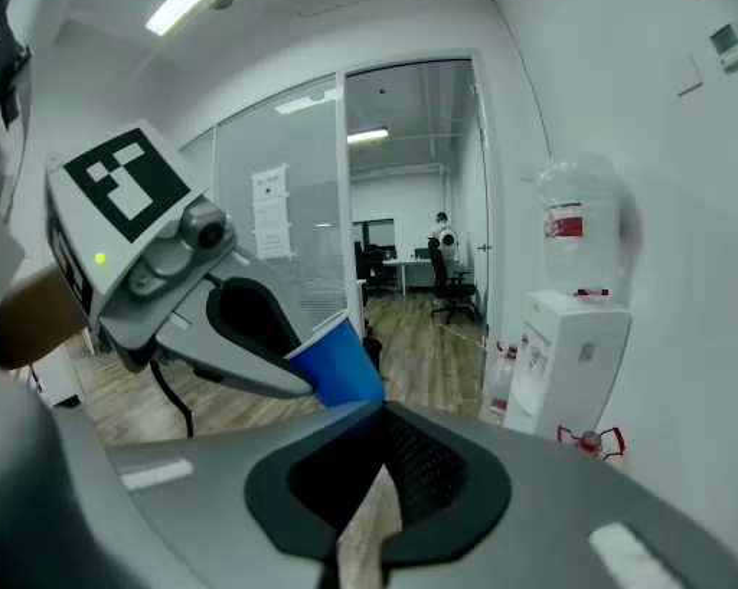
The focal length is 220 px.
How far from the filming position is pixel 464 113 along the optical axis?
2.43 metres

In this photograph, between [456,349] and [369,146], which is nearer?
[456,349]

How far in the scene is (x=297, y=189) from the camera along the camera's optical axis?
1394 millimetres

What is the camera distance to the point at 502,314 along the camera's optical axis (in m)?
1.19

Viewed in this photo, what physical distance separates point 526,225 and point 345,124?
1294 millimetres

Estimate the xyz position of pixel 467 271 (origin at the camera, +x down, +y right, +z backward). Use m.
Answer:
(-0.359, 1.520, -3.149)

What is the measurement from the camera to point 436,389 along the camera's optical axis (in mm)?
1506

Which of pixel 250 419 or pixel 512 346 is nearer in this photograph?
pixel 512 346

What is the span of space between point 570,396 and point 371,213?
4818mm

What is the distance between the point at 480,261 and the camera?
2.60 meters

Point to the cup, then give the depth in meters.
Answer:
(338, 365), 0.147 meters

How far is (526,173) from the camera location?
3.151 feet

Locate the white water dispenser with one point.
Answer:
(578, 350)

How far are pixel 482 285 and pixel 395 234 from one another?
2590 mm

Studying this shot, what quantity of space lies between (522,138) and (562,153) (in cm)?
35.8

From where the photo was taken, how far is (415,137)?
3.24 metres

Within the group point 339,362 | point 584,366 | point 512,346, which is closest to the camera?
point 339,362

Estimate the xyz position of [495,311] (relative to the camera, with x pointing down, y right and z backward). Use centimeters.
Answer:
(10.7, 77.2, -120.9)

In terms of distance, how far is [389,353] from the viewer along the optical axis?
2165mm
